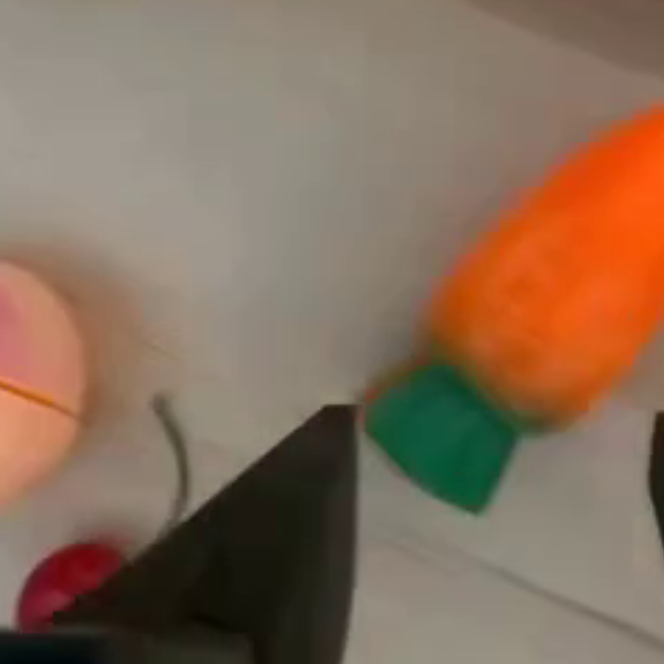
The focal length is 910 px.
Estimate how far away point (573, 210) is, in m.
0.175
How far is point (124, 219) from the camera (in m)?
0.203
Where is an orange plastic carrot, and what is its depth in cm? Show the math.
Pixel: (573, 288)
Opposite edges: (491, 228), (634, 357)
Size in pixels = sqrt((634 - 491)**2 + (357 - 228)**2) = 193 px
True size ~ 3.7 cm
Distance from the camera = focal length * true size / size in pixels = 910 * 3.7 / 193 = 17.4 cm
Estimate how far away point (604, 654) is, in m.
0.212
